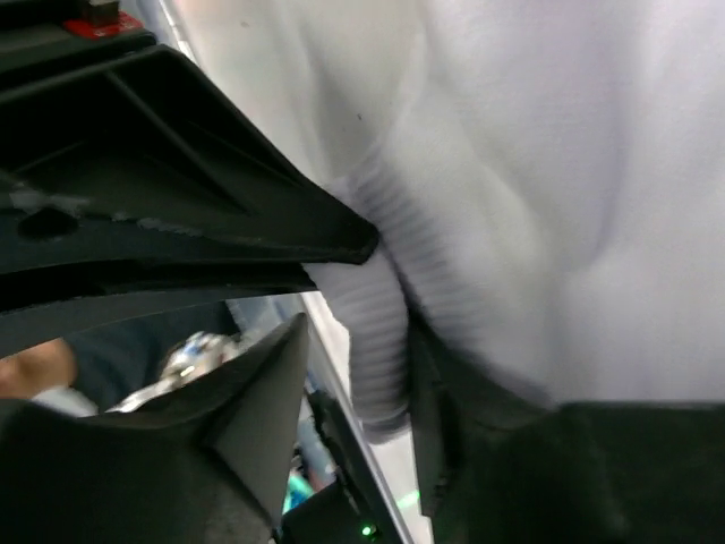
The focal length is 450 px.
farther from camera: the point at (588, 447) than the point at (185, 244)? no
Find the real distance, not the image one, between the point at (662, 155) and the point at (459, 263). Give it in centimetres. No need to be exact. 6 centimeters
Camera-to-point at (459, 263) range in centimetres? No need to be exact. 12 centimeters
